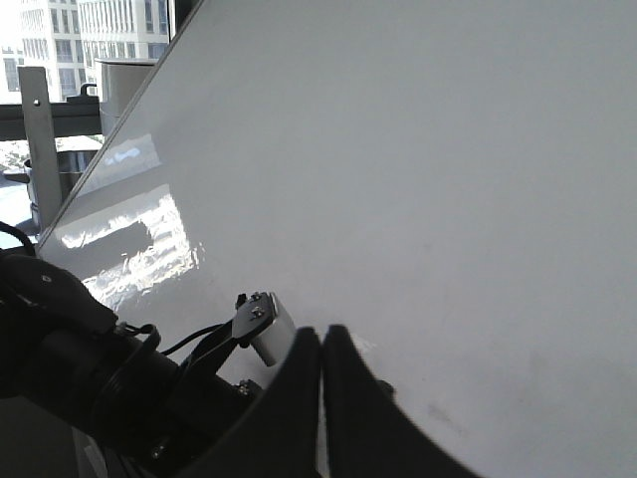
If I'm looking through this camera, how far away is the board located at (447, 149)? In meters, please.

About 0.385 meters.

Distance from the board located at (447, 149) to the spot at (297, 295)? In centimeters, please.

~17.5 centimeters

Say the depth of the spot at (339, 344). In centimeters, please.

The depth is 10.0 centimeters.

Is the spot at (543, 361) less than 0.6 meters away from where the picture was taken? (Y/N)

Y

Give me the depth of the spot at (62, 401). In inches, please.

The camera is 10.3 inches from the spot at (62, 401).

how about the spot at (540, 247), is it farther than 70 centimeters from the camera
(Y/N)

N

